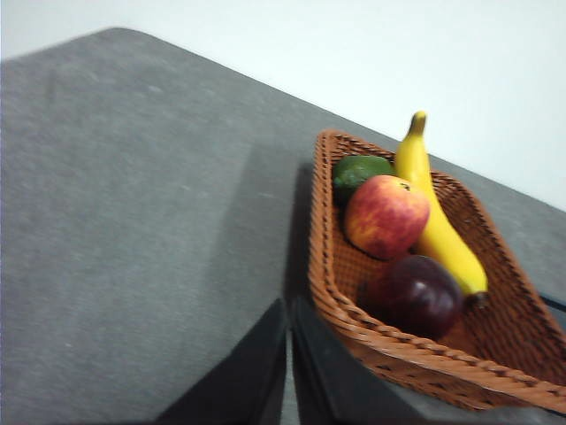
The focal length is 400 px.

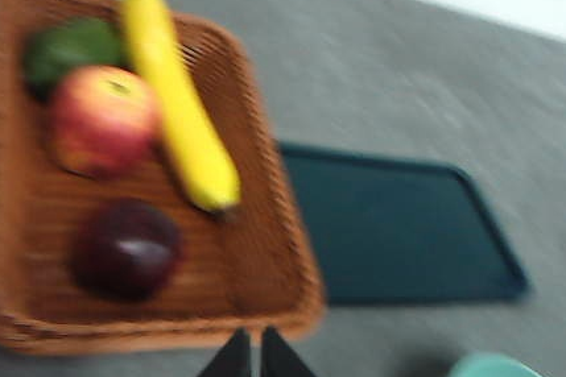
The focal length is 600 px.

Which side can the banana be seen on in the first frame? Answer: right
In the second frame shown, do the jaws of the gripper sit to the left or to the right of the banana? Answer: right
